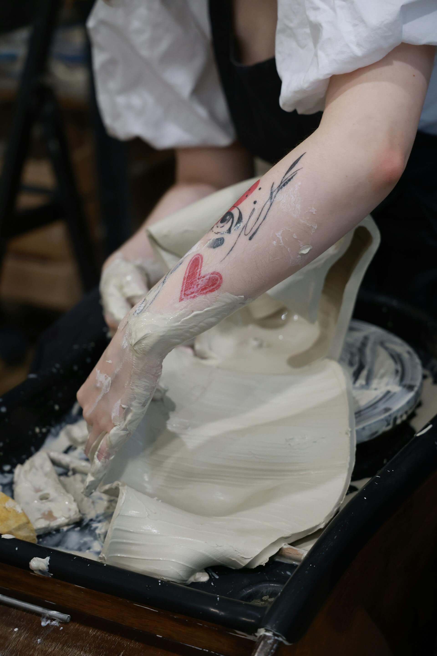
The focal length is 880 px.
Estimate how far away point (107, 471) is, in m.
0.86
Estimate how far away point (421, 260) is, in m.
1.18
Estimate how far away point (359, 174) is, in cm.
76.0
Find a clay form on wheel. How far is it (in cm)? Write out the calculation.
Position in the image: (243, 420)
Opposite edges: (177, 580), (364, 220)
Apparent span = sqrt((364 - 177)^2 + (580 - 220)^2) = 406 px
Actual span: about 42.0 cm
Depth = focal length * actual span / apparent span = 880 * 42.0 / 406 = 91.0 cm
